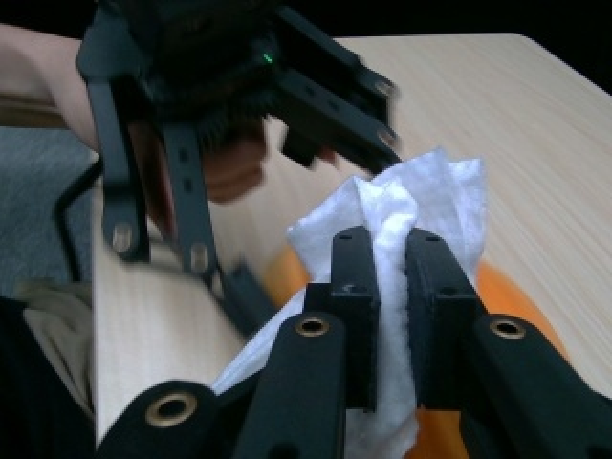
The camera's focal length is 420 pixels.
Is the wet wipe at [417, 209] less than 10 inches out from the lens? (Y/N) Y
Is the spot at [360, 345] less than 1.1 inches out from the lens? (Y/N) N
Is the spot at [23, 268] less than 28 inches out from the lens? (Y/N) N
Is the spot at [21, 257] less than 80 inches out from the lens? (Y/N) Y
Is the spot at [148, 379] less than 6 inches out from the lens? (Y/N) N
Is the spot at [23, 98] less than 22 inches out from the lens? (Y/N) Y
